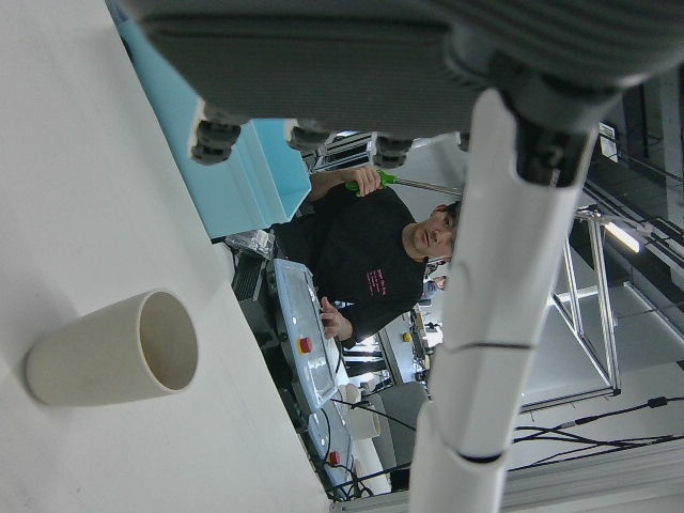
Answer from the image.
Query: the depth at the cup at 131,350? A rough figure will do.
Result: The depth of the cup at 131,350 is 13 inches.
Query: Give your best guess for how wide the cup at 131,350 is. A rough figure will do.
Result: A grasp on the cup at 131,350 requires a jaw opening of about 3 inches.
